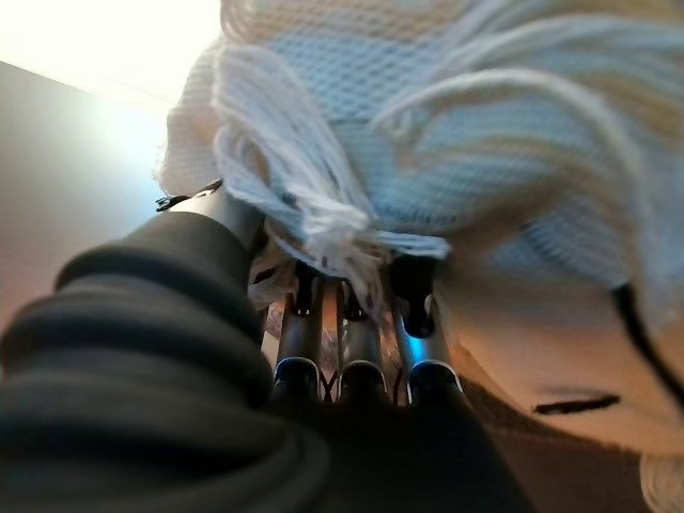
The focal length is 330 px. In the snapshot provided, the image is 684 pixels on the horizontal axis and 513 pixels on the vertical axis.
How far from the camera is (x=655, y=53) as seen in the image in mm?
61

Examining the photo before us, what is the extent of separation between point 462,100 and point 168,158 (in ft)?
0.271

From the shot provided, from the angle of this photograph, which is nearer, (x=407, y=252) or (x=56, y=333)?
(x=56, y=333)

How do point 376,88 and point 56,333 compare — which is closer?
point 56,333

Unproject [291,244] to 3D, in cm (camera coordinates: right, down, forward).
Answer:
(-0.8, 0.1, 9.4)

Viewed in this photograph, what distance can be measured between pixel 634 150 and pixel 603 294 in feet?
0.120

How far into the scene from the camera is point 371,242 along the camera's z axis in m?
0.088

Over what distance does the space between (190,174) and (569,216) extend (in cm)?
10.2

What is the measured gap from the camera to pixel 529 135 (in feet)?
0.233

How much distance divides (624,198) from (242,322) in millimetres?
82

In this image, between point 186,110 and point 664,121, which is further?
point 186,110

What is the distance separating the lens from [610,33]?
0.063 m

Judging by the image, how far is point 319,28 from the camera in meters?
0.077

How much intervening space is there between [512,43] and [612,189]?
0.120 ft

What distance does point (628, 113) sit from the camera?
0.214 ft

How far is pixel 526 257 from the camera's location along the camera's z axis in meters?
0.087

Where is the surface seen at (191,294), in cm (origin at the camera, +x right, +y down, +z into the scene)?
(-2.1, 0.9, 5.7)

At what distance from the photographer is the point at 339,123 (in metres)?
0.082

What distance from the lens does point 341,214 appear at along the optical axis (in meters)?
0.082

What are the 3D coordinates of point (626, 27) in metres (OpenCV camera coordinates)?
(0.057, -0.039, 0.061)

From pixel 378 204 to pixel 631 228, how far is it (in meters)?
0.053
